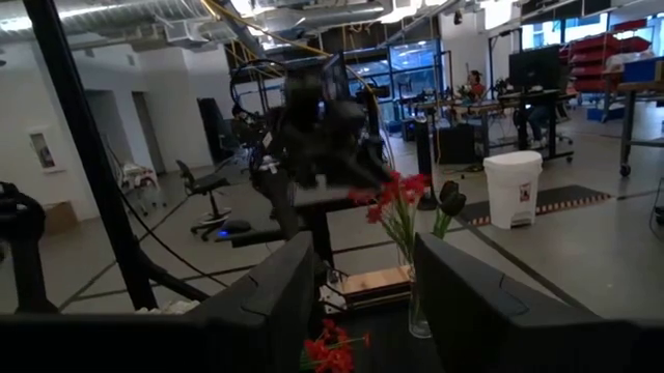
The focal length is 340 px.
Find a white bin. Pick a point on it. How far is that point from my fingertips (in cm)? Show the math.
Where the fingertips would meet: at (368, 245), depth: about 10.9 cm
White bin: at (513, 169), depth: about 278.6 cm
Ahead = object depth - fingertip depth = 278.6 - 10.9 = 267.7 cm
Right of the fingertips: about 146.9 cm
Down from the fingertips: about -17.6 cm
Straight-line distance = sqrt(ahead^2 + right^2 + down^2) = sqrt(267.7^2 + 146.9^2 + (-17.6)^2) = 305.9 cm
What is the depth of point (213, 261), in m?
3.148
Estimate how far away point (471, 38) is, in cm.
573.0
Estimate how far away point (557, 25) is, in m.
5.341
